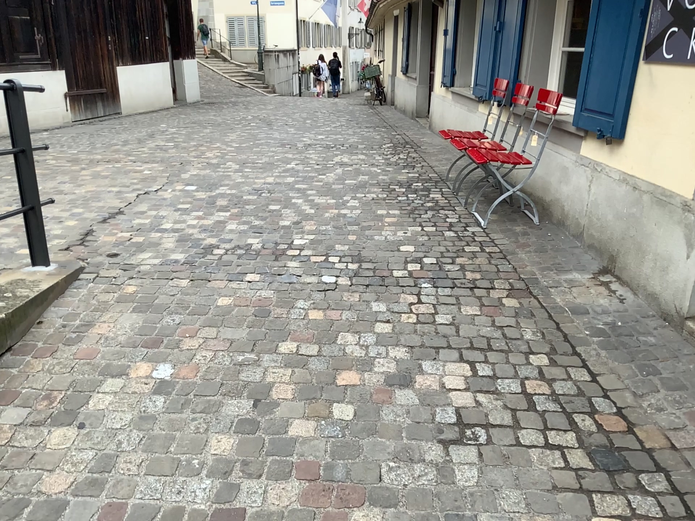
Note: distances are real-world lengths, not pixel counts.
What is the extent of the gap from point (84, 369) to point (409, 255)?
78.1 inches

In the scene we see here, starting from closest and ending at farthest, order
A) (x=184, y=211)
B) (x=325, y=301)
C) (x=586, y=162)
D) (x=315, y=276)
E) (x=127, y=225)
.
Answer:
(x=325, y=301) < (x=315, y=276) < (x=586, y=162) < (x=127, y=225) < (x=184, y=211)

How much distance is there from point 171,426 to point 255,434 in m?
0.31

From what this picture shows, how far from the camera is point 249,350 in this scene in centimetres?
254

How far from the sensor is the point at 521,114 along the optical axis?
14.2 ft

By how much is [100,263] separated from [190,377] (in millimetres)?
1428

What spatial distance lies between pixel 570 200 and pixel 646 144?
864 mm

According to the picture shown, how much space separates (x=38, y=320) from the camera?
2.76 metres

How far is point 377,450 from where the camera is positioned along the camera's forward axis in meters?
1.97

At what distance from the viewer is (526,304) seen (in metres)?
2.97

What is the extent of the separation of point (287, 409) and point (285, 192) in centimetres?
305

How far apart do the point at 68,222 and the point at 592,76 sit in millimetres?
3582

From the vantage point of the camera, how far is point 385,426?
6.86 ft

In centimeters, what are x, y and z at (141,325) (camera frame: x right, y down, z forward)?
(-95, 31, 273)

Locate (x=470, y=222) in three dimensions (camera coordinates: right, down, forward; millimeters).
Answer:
(929, -278, 4184)

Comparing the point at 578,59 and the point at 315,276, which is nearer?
the point at 315,276

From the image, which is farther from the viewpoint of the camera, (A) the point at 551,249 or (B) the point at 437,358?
(A) the point at 551,249

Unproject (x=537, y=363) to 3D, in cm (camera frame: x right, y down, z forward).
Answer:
(84, 44, 247)

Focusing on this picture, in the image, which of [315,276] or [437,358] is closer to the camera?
[437,358]

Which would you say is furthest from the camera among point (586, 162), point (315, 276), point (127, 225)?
point (127, 225)

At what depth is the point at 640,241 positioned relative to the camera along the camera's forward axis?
290 cm

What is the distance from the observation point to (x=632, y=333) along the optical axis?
267 cm

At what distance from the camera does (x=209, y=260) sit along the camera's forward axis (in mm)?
3490
